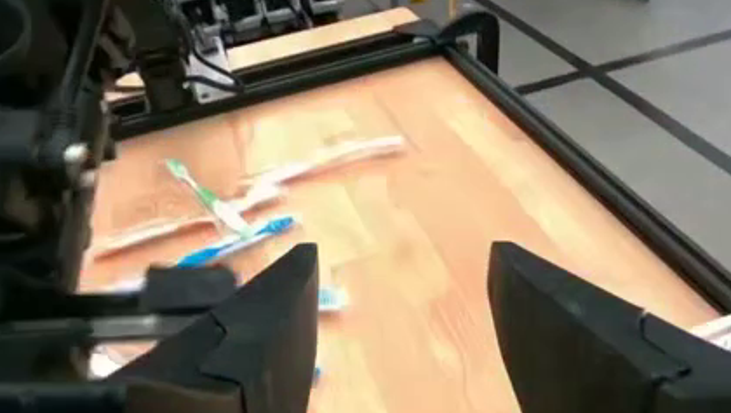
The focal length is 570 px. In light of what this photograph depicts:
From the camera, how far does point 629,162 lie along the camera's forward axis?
1.859m

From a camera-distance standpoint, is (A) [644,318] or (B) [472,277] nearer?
(A) [644,318]

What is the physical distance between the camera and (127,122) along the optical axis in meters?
0.675

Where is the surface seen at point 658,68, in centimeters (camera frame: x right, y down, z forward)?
(118.7, -56.0, 227.1)

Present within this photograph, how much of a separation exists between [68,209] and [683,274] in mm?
431

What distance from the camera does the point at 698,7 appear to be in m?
2.635

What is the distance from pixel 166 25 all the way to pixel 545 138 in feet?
1.406

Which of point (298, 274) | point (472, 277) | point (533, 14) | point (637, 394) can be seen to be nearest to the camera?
point (637, 394)

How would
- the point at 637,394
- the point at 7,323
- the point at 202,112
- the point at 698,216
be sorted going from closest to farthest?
the point at 637,394 < the point at 7,323 < the point at 202,112 < the point at 698,216

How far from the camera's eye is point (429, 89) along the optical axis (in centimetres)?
69.3

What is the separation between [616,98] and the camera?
7.028 ft

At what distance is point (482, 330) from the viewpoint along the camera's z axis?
429mm

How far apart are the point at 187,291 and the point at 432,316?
0.906 ft

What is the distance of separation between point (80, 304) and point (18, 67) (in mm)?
90

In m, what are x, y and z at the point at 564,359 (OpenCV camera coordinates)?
(0.027, 0.021, 0.078)

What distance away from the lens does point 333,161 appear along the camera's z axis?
0.602 m

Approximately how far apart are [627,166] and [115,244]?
1.714 metres

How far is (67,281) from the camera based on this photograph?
205 millimetres

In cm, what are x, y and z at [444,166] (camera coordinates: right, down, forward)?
(8.1, -4.2, 57.9)

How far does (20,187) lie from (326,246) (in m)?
0.349

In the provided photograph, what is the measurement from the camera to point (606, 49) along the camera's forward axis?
2.436 meters

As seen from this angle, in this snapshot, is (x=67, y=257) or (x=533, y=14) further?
(x=533, y=14)
